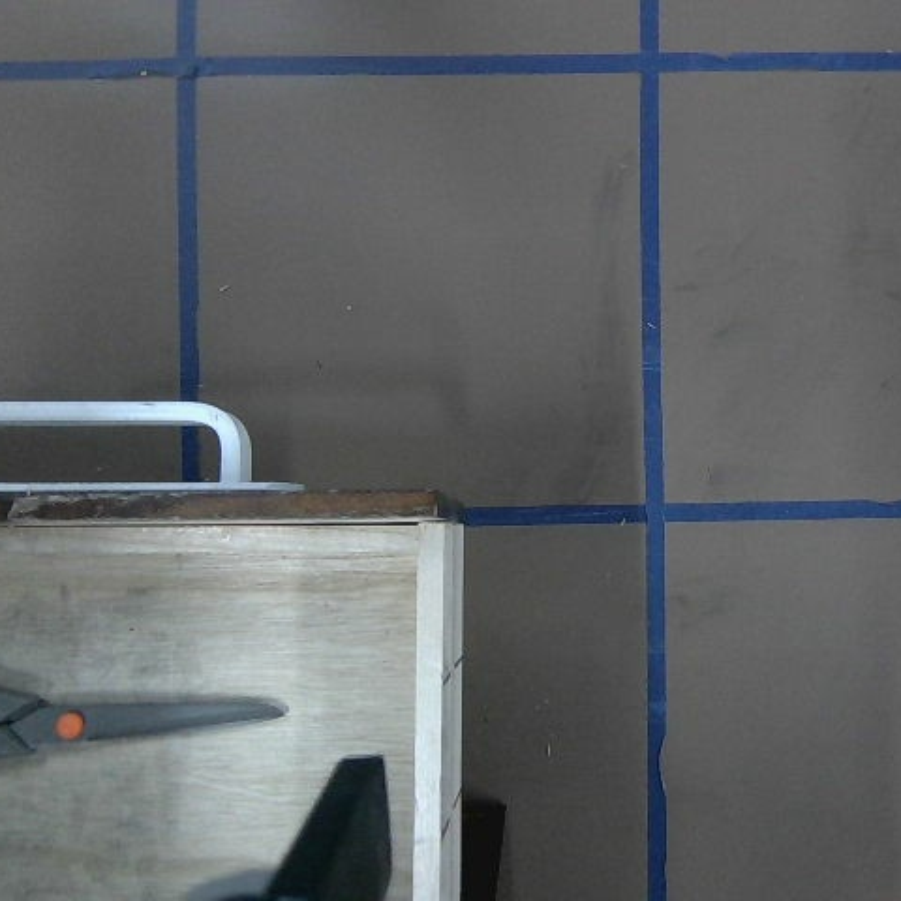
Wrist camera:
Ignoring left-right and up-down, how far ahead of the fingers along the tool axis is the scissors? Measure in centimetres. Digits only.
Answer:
16.8
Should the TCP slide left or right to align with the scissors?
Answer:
left
